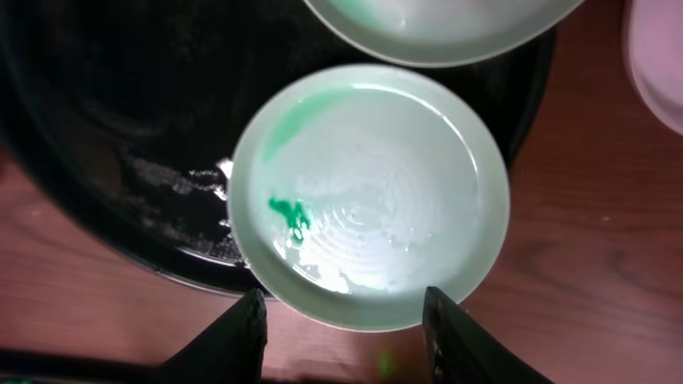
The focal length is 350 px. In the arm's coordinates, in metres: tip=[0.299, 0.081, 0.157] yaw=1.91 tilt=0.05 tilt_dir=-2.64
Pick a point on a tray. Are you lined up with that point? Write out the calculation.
Tray: pixel (107, 107)
Going straight down, the gripper lands at: (341, 158)
Gap right in the image ≈ -0.164 m
Gap up in the image ≈ 0.031 m
Image right, in the arm's axes = (cos(yaw), sin(yaw)) = (cos(1.91), sin(1.91)) = (-0.333, 0.943)
Image up, in the arm's axes = (-sin(yaw), cos(yaw)) = (-0.943, -0.333)
Move = gap right · image right + gap up · image up = -0.164 · (-0.333, 0.943) + 0.031 · (-0.943, -0.333) = (0.025, -0.165) m
Target = tip + move = (0.299, 0.081) + (0.025, -0.165) = (0.324, -0.084) m
Distance to move = √(0.025² + (-0.165)²) = 0.167 m
Lined up (within 0.02 m)? 0.167 ≥ 0.02, so no
